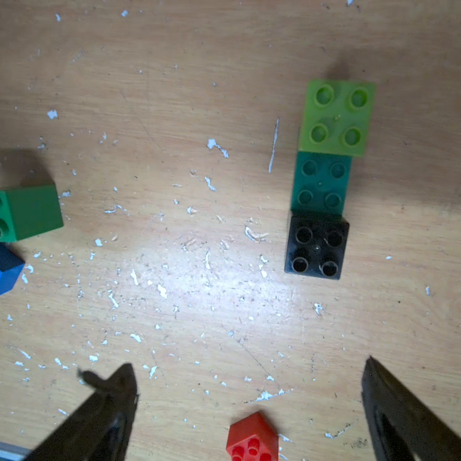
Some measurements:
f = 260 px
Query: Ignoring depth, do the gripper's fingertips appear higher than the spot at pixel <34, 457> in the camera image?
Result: Yes
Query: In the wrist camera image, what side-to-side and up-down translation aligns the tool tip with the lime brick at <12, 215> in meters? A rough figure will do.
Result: 0.15 m to the left; 0.02 m up
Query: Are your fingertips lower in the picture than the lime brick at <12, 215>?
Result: Yes
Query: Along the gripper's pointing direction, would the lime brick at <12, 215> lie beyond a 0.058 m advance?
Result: Yes
